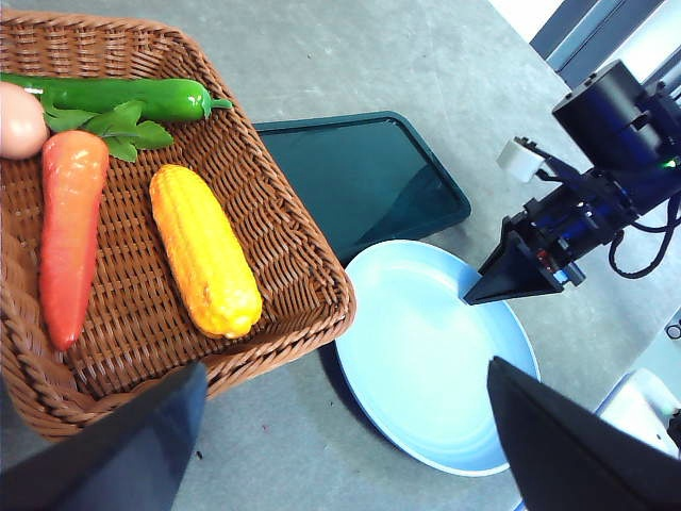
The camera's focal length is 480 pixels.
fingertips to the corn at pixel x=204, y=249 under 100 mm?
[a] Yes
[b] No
b
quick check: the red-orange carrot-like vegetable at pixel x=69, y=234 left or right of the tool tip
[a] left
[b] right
a
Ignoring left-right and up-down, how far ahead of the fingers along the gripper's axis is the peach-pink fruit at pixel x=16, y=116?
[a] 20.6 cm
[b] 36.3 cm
a
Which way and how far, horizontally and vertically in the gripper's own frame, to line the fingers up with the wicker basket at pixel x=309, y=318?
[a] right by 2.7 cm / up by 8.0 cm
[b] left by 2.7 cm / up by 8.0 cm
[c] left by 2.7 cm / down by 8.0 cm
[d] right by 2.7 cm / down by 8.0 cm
c
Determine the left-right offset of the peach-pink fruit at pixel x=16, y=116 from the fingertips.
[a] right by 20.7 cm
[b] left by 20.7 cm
b
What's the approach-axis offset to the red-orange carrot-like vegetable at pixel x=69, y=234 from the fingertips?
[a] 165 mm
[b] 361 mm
a
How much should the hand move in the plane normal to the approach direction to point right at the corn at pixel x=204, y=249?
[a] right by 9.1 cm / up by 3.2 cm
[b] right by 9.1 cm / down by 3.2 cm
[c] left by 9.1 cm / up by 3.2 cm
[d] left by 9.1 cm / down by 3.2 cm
d
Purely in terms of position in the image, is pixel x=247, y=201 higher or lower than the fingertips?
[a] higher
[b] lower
a
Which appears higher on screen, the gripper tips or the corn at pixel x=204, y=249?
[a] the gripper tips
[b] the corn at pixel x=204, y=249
b
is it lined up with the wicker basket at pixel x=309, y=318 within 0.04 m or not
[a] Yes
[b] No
b
